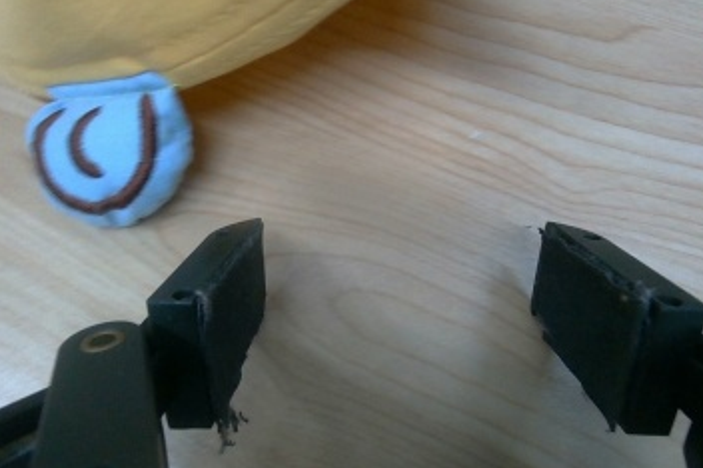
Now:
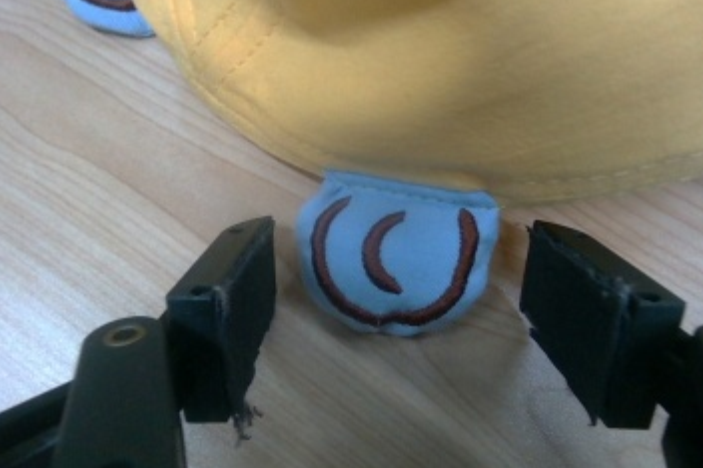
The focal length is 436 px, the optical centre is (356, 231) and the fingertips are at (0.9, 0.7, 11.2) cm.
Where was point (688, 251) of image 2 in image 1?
[419, 124]
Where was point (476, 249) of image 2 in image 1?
[156, 125]
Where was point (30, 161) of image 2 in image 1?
out of view
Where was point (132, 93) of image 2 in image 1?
out of view
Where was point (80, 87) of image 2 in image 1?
out of view
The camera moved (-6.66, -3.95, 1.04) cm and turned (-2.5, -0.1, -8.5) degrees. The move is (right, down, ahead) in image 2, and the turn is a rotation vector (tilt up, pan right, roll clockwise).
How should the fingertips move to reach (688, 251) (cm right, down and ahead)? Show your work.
Match in image 1: (419, 124)
Lens distortion: small
Corrected for the turn = (419, 124) rotated by (2.5, 0.1, 8.5) degrees = (437, 114)
Disparity in x = 437 - 688 = -251 px
Pixels from centre = 437 - 356 = 81 px
Depth = (focal length × move right - pixels from centre × move ahead) / disparity = (436 × (-6.66) - 81 × 1.04) / (-251) = (-2903.76 - 84.24) / (-251) = -2988 / (-251) = 11.9 cm
Right of the camera = (x - centre x) × depth / focal length = (688 - 356) × 11.9 / 436 = 9.1 cm
Down from the camera = (y - centre y) × depth / focal length = (251 - 231) × 11.9 / 436 = 0.5 cm
From the fingertips = (right, down, depth) - fingertips = (9.1, 0.5, 11.9) - (0.9, 0.7, 11.2) = (8.2, -0.2, 0.7) cm
Is that point where the fingertips would close? no
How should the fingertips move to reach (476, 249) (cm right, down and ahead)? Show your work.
Match in image 1: (156, 125)
Lens distortion: small
Corrected for the turn = (156, 125) rotated by (2.5, 0.1, 8.5) degrees = (174, 76)
Disparity in x = 174 - 476 = -302 px
Pixels from centre = 174 - 356 = -182 px
Depth = (focal length × move right - pixels from centre × move ahead) / disparity = (436 × (-6.66) - (-182) × 1.04) / (-302) = (-2903.76 - (-189.28)) / (-302) = -2714.48 / (-302) = 9.0 cm
Right of the camera = (x - centre x) × depth / focal length = (476 - 356) × 9.0 / 436 = 2.5 cm
Down from the camera = (y - centre y) × depth / focal length = (249 - 231) × 9.0 / 436 = 0.4 cm
From the fingertips = (right, down, depth) - fingertips = (2.5, 0.4, 9.0) - (0.9, 0.7, 11.2) = (1.6, -0.3, -2.2) cm
Is that point where the fingertips would close? yes
